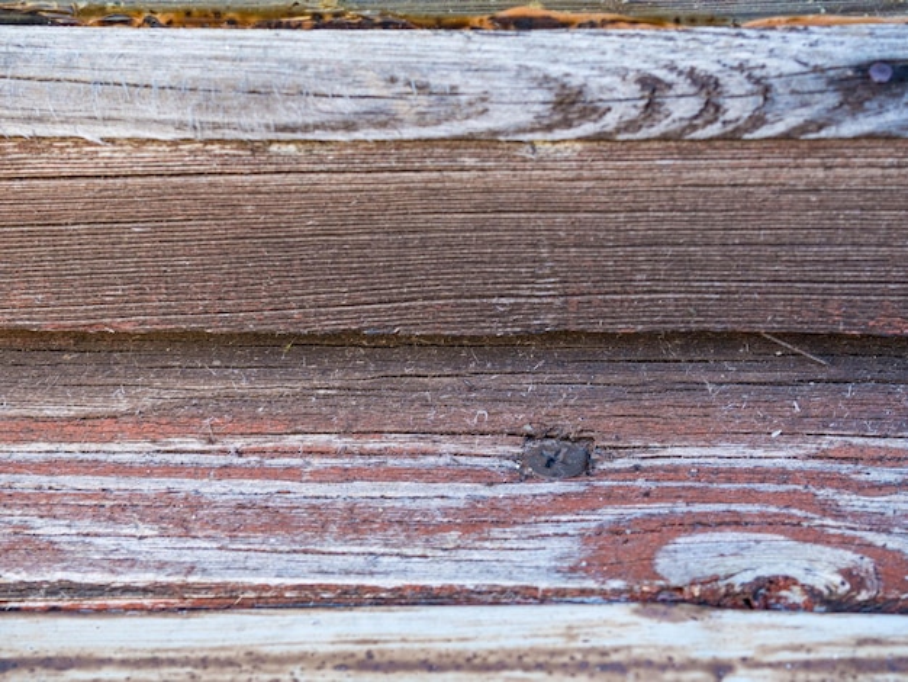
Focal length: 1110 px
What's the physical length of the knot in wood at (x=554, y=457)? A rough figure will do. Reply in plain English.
Around 2 cm long.
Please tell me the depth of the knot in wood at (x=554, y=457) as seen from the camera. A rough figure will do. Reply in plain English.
It's 32 cm away.
